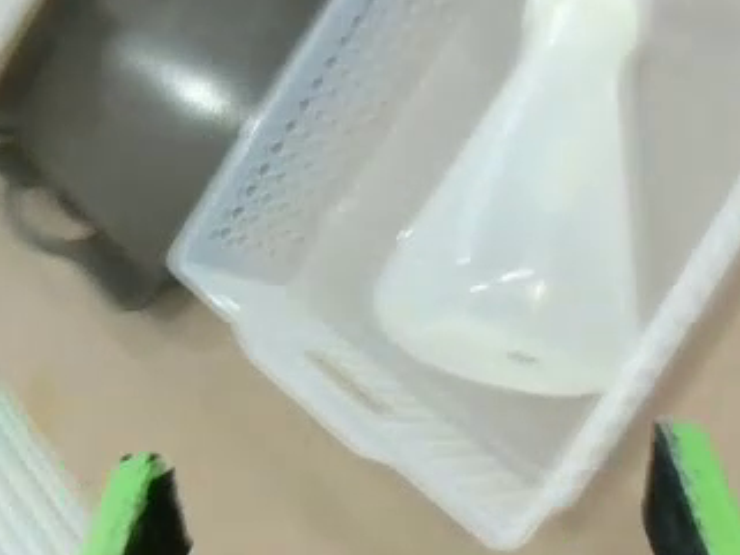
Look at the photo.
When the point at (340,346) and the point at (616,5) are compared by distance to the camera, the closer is the point at (616,5).
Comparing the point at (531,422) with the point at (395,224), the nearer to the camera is the point at (531,422).
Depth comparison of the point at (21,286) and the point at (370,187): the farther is the point at (21,286).
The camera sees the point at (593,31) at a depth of 0.335 meters.
